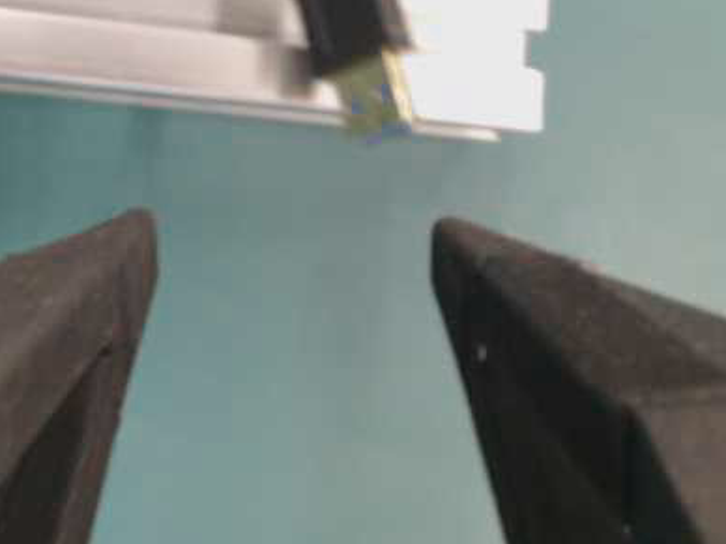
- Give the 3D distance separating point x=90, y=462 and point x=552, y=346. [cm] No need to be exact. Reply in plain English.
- I'd say 4 cm.
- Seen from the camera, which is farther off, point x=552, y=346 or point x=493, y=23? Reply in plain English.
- Point x=493, y=23 lies farther out.
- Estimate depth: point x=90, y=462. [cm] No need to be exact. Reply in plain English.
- I'd estimate 9 cm.
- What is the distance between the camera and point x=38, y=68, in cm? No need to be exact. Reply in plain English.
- 19 cm.
